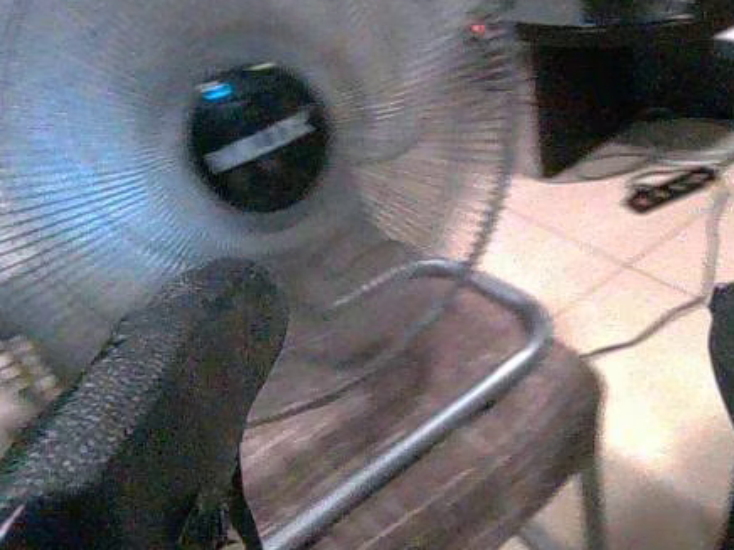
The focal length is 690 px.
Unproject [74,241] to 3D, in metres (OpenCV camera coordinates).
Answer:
(-0.140, -0.017, 0.343)

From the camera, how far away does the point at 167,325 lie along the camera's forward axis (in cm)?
7.7

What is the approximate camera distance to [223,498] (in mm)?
85

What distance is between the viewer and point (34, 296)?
340 mm

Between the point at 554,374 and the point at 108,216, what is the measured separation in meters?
0.42

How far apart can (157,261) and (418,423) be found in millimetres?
342

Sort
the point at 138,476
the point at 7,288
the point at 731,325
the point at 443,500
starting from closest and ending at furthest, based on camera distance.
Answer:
the point at 138,476 → the point at 731,325 → the point at 7,288 → the point at 443,500

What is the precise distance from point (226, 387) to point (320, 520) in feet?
1.68

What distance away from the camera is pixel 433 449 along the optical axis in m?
0.60

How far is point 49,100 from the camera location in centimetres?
32.9

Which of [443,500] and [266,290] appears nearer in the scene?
[266,290]

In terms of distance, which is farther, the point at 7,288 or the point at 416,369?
the point at 416,369

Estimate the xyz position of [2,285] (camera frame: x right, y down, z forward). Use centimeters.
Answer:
(-16.9, 0.4, 33.5)

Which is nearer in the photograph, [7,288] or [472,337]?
[7,288]

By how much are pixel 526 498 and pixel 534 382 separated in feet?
0.34

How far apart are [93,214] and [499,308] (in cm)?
44.6

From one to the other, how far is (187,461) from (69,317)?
29.9 centimetres

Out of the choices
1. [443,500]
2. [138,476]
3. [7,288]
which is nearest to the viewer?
[138,476]

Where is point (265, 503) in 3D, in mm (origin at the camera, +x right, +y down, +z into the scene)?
(-85, 195, 599)

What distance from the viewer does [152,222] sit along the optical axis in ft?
1.16

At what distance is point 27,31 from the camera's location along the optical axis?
1.052 feet

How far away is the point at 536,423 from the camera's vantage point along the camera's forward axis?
0.60 metres

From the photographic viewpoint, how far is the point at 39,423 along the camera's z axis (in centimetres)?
6.7
